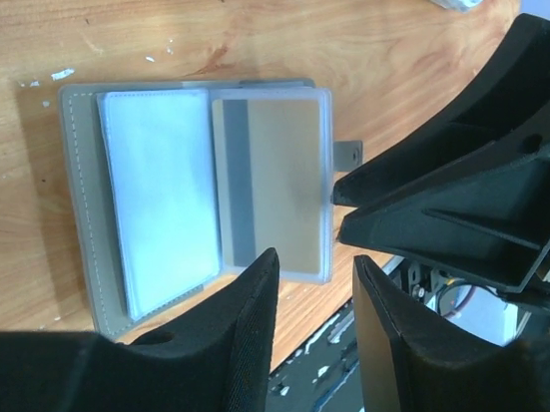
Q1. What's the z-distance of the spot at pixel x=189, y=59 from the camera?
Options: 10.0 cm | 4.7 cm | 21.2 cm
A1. 21.2 cm

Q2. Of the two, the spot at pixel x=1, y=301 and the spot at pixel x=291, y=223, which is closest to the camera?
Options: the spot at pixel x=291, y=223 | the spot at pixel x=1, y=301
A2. the spot at pixel x=1, y=301

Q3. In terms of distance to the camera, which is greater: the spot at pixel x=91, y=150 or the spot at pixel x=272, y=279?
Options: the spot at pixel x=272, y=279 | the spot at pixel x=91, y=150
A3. the spot at pixel x=91, y=150

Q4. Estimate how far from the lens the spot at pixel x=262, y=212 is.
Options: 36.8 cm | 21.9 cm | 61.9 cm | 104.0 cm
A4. 21.9 cm

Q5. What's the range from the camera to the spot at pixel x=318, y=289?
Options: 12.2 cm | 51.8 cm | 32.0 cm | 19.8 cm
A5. 32.0 cm

